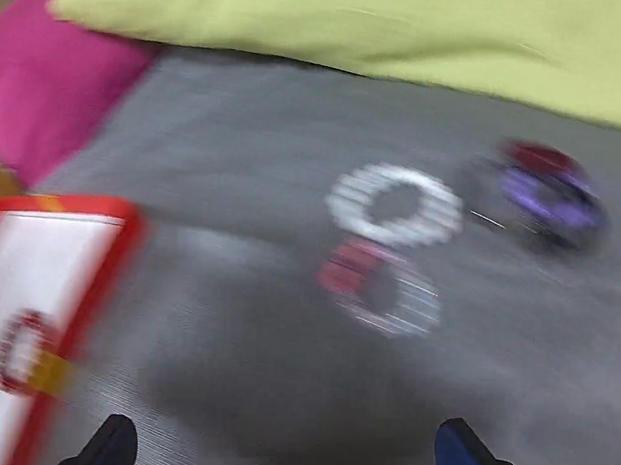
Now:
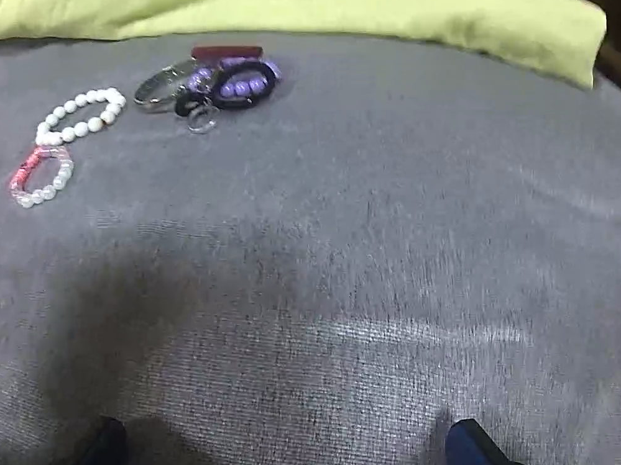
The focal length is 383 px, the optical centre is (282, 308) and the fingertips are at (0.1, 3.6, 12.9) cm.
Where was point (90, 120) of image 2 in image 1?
[423, 221]
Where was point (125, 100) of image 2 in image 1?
[455, 200]
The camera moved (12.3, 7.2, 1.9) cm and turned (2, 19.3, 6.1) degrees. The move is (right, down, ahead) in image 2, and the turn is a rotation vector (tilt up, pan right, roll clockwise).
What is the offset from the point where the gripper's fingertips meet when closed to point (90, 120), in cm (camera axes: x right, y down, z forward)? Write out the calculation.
Match in image 1: (423, 221)
Lens distortion: too large to triangulate
Depth by eye ≈ 19.5 cm
Right of the camera ≈ -11.9 cm
Down from the camera ≈ -11.7 cm
Offset = (right, down, depth) - fingertips = (-11.9, -11.7, 19.5) - (0.1, 3.6, 12.9) = (-12.0, -15.3, 6.6) cm
Would closing now pinch that exact spot? no
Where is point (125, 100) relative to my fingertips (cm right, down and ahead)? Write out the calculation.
Match in image 1: (455, 200)
Lens distortion: too large to triangulate
Depth by eye ≈ 21.2 cm
Right of the camera ≈ -10.4 cm
Down from the camera ≈ -13.8 cm
Offset = (right, down, depth) - fingertips = (-10.4, -13.8, 21.2) - (0.1, 3.6, 12.9) = (-10.5, -17.4, 8.3) cm
Would closing now pinch that exact spot? no
